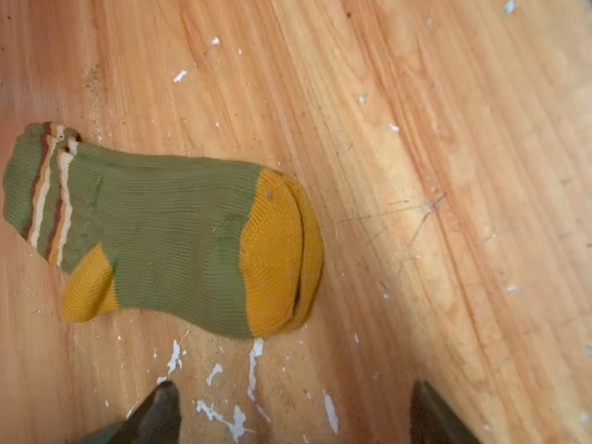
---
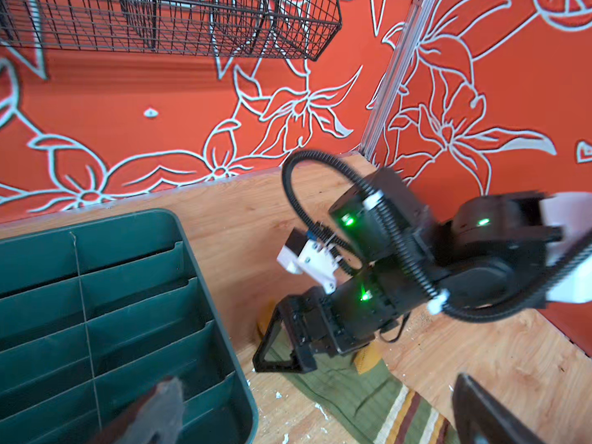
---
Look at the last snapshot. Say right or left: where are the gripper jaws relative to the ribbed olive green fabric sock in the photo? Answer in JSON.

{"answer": "left"}

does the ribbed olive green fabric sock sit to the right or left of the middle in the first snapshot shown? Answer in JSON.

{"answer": "left"}

